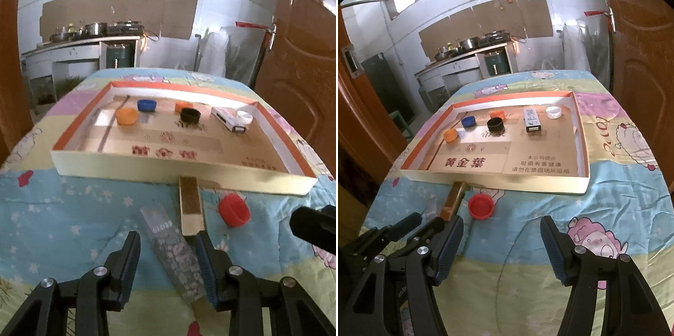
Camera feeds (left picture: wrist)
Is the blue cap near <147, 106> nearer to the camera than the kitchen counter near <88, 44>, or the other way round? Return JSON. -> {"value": "blue cap"}
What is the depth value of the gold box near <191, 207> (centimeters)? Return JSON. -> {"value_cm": 14.5}
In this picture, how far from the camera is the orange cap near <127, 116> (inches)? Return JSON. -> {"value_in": 9.0}
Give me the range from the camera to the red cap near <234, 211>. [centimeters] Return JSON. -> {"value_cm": 15.1}
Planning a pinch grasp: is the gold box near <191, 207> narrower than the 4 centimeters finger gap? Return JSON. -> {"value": true}
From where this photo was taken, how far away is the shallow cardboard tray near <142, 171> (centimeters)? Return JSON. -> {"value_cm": 16.5}
